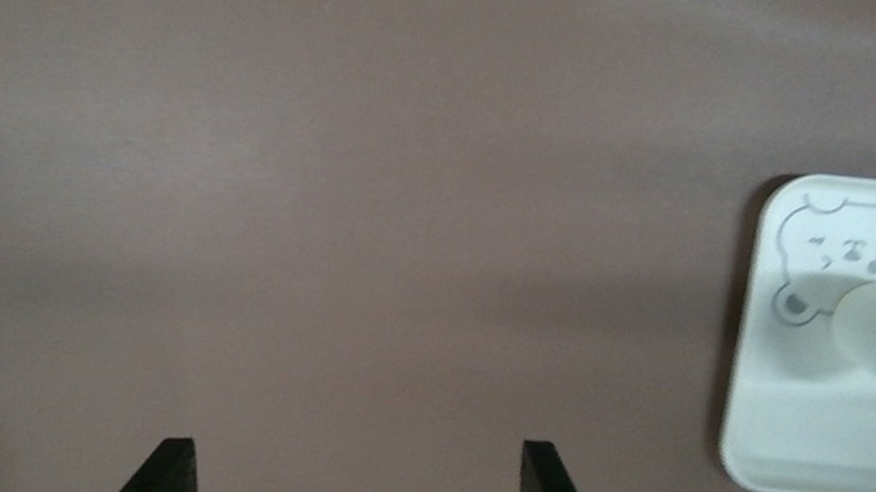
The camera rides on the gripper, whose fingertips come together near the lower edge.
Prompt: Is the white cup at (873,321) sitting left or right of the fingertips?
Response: For alignment with the white cup at (873,321), the direction of travel is right.

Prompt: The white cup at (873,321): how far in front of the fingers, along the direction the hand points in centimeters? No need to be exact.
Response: Projected onto the approach axis, the distance from the fingertips to the white cup at (873,321) comes to 25 centimeters.

